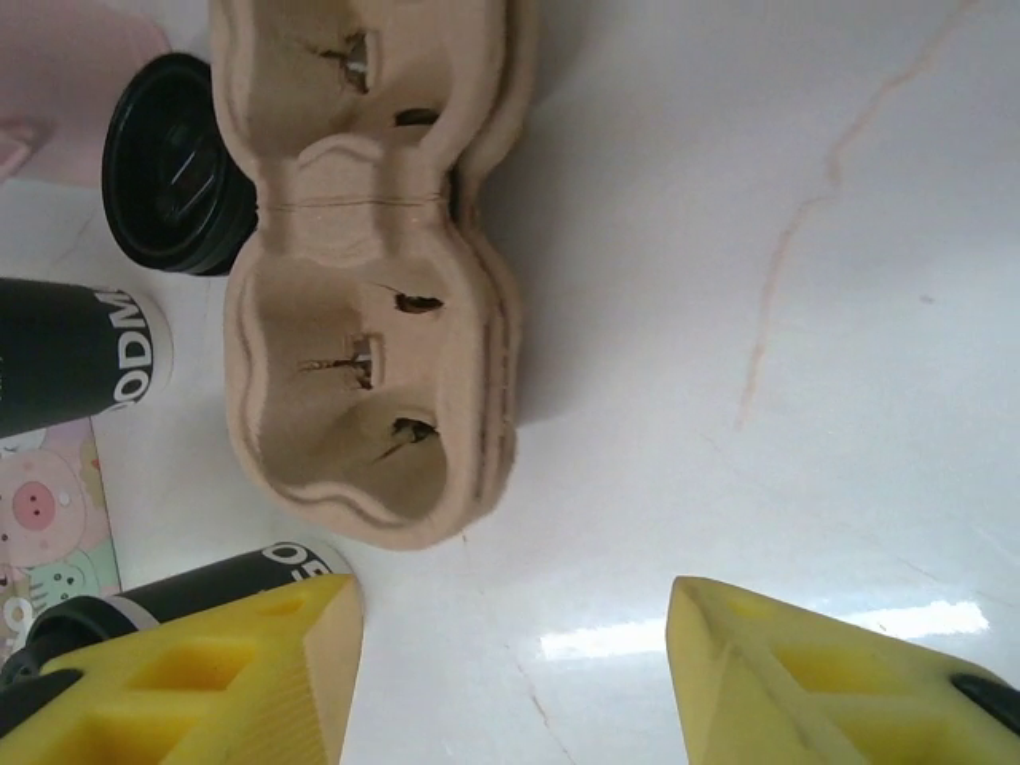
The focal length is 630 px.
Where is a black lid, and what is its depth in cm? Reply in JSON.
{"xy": [179, 200], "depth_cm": 28.2}
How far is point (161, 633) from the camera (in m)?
0.072
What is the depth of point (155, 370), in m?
0.336
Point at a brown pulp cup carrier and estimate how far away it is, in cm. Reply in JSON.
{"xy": [370, 112], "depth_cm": 22.3}
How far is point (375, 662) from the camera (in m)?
0.299
